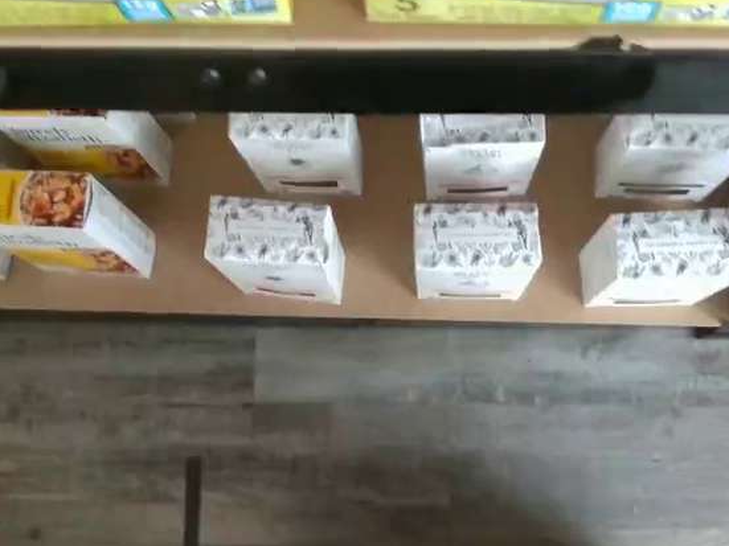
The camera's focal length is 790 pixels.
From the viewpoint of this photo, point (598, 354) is 0.995 metres away.
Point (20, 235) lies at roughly 0.823 metres from the camera.
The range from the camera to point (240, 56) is 0.334 metres.
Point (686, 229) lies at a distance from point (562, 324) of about 0.270 metres.
